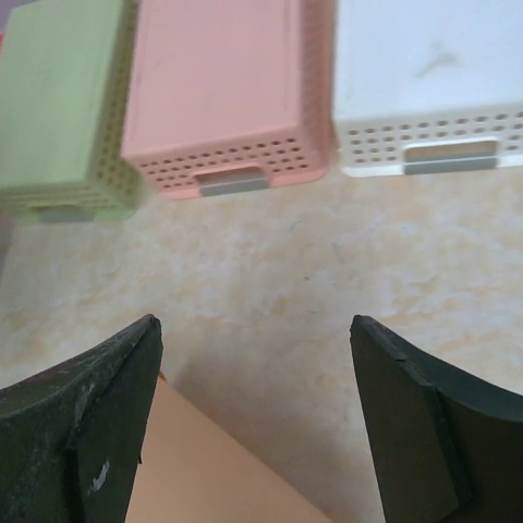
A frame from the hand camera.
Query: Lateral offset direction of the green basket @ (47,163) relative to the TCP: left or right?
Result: left
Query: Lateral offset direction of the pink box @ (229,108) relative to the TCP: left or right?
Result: left
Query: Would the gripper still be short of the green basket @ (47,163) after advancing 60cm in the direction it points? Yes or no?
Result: no
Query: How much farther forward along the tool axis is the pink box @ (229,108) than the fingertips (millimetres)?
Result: about 291mm
